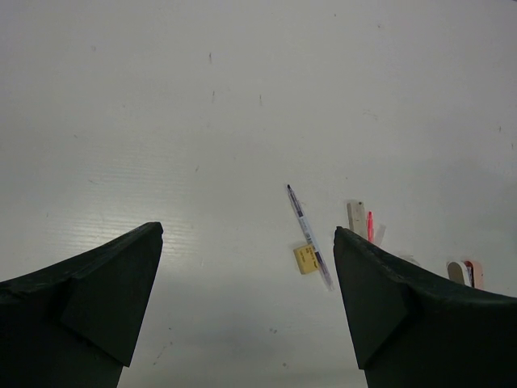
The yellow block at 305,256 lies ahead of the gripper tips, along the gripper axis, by 4.3 inches.
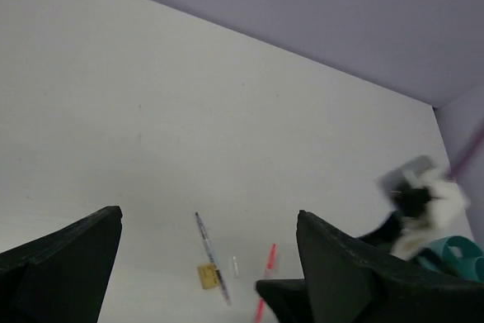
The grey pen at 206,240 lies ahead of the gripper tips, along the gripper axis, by 6.3 inches.
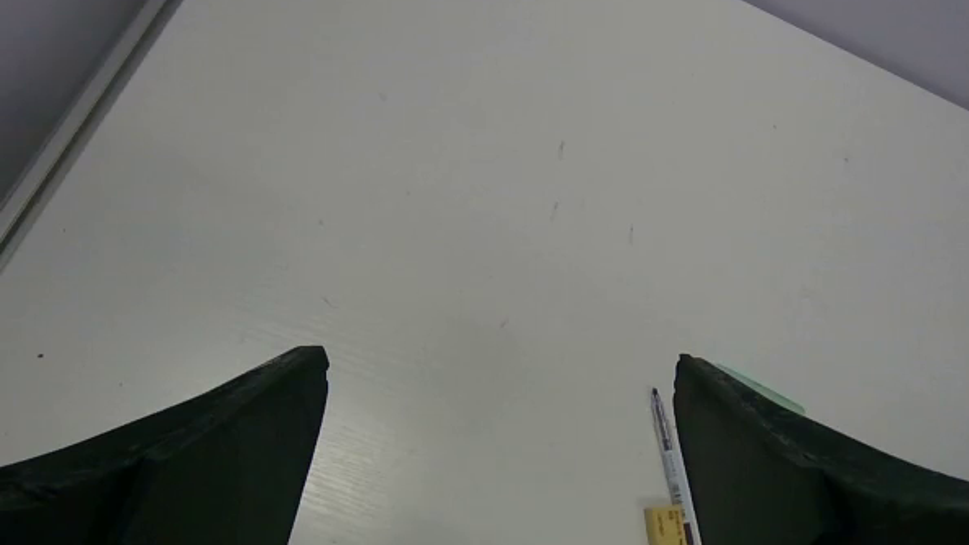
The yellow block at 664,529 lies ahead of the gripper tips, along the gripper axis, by 2.5 inches.
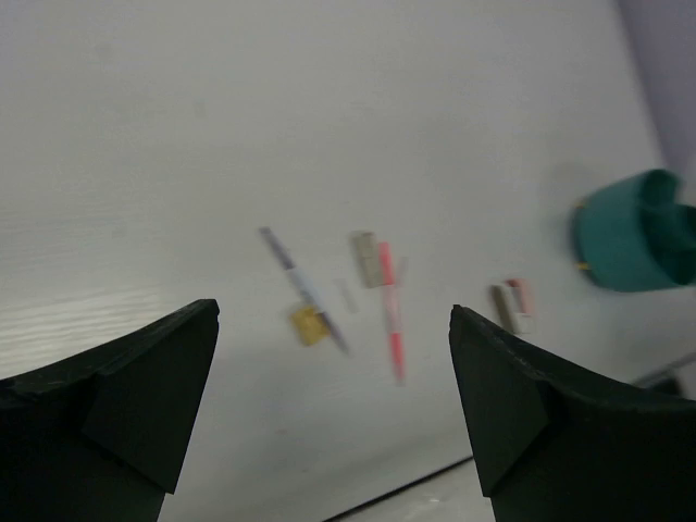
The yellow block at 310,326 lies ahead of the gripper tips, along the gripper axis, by 4.7 inches.
